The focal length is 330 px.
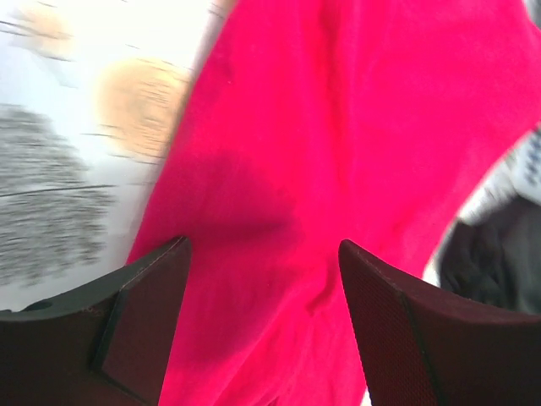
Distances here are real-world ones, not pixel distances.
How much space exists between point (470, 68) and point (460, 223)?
0.127m

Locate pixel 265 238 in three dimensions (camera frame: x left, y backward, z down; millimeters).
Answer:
(-1, -170, 16)

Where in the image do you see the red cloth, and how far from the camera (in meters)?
[338,127], 0.179 meters

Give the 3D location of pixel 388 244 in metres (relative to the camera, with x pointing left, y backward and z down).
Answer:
(-0.087, -0.231, 0.027)

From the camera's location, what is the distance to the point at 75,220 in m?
0.126

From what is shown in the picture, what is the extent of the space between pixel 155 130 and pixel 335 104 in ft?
0.308

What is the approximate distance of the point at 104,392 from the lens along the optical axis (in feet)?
0.251

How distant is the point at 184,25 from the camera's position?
0.129 meters

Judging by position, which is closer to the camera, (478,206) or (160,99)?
(160,99)

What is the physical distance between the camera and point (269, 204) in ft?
0.539

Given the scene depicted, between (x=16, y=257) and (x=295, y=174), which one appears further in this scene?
(x=295, y=174)

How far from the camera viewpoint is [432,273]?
0.935 feet

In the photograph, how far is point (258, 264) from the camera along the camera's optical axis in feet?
0.562

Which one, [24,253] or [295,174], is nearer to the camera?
[24,253]

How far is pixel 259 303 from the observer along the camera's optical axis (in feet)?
0.566

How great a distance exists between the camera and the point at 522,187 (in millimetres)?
307

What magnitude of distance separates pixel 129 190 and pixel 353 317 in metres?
0.101

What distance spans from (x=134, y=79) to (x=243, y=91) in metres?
0.045
